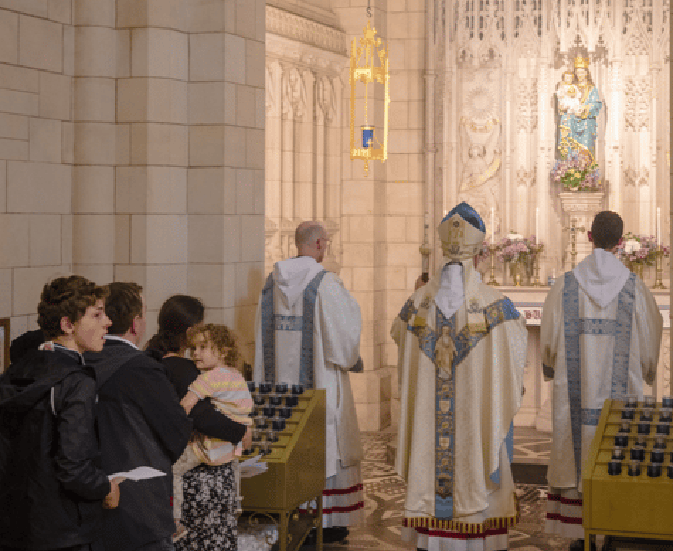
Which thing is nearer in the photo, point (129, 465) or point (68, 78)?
point (129, 465)

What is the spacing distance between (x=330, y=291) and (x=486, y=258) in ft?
17.1

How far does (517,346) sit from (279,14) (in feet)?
17.3

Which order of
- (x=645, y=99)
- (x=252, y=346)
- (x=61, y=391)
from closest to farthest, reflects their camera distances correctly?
(x=61, y=391) < (x=252, y=346) < (x=645, y=99)

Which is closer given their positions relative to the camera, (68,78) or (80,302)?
(80,302)

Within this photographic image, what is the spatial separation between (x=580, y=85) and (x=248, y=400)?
7.42 meters

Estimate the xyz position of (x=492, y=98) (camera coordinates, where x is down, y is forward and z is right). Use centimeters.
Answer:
(-181, 1134, 159)

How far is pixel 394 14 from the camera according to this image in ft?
38.0

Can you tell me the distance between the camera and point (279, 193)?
33.9 feet

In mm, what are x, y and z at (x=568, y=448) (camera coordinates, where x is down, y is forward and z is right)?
(943, 6079, 1268)

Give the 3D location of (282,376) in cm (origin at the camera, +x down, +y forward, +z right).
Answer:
(58, 645, -31)

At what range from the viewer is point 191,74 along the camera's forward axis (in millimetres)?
6722

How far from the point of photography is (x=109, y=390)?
382 cm

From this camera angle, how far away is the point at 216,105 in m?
6.68

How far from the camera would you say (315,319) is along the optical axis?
635 cm

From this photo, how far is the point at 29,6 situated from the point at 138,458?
10.6ft

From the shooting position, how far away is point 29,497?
354 cm

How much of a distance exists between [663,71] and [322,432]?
655 centimetres

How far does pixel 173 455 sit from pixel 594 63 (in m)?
8.34

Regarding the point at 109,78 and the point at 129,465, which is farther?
the point at 109,78

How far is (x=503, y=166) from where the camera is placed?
1136 centimetres

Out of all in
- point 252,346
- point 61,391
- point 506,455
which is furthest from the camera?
point 252,346

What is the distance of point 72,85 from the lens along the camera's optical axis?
21.3ft
